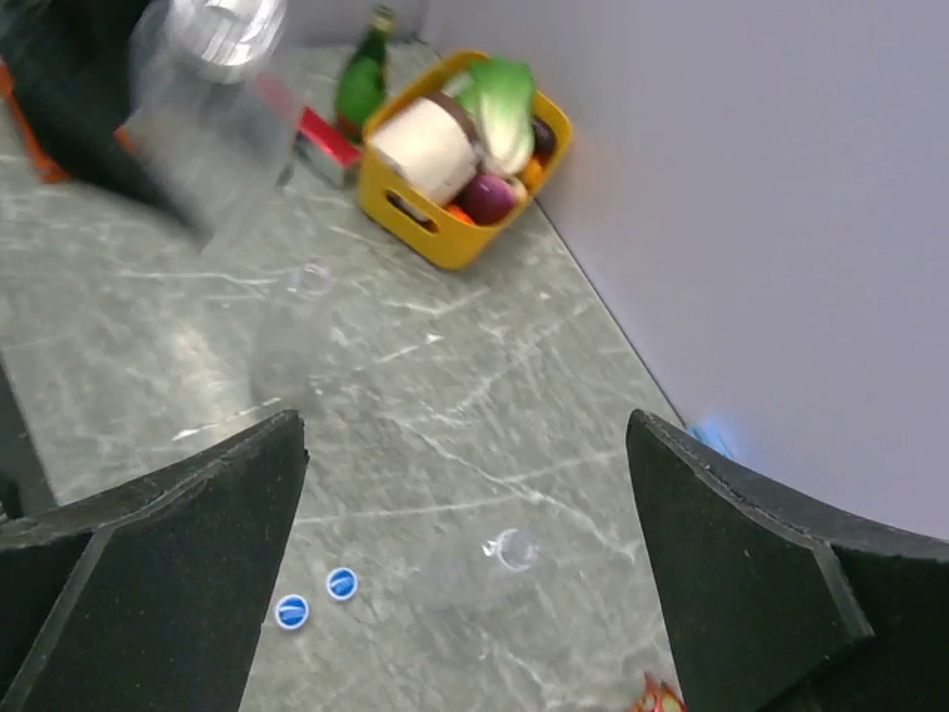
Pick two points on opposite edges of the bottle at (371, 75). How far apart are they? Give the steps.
True size ≈ 5.4 cm
Opposite edges: (347, 63), (386, 82)
Apparent size = √((386 - 347)² + (82 - 63)²) = 43 px
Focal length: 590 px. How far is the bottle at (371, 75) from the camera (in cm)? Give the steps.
Depth = focal length · true size / apparent size = 590 · 5.4 / 43 = 74.1 cm
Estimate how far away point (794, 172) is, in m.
0.619
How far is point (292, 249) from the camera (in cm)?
71.1
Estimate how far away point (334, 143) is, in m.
0.748
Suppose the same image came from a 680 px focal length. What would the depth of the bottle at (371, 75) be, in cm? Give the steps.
Depth = focal length · true size / apparent size = 680 · 5.4 / 43 = 85.4 cm
